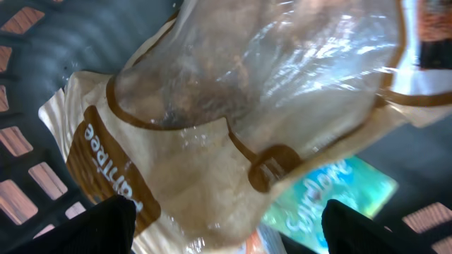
1. What lateral and vertical jog brings the TCP onto the line toward the mint-green packet, in centimeters?
right by 5.8 centimetres; up by 0.2 centimetres
2. How far forward, along the gripper's axis, is the mint-green packet from the tips of the jaws, in centimeters?
approx. 1.5 centimetres
